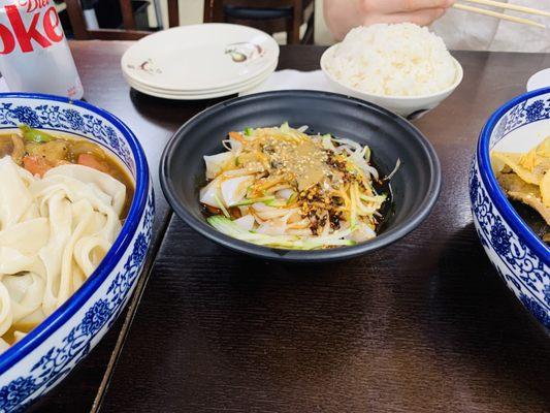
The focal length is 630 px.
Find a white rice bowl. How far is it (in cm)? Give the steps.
Pixel: (393, 61)
Opposite edges: (329, 59), (455, 65)
Size in the image = sqrt((455 - 329)**2 + (65 - 59)**2) = 126 px
Actual size ~ 11.0 cm
Distance from the camera = focal length * actual size / size in the image = 630 * 11.0 / 126 = 55.0 cm
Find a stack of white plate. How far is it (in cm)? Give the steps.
Pixel: (199, 62)
Opposite edges: (123, 68), (278, 54)
Size in the image = sqrt((278 - 123)**2 + (68 - 54)**2) = 156 px
Actual size ~ 15.5 cm
Distance from the camera = focal length * actual size / size in the image = 630 * 15.5 / 156 = 62.6 cm
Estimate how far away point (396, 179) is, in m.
0.444
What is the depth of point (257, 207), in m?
0.442
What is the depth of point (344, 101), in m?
0.480
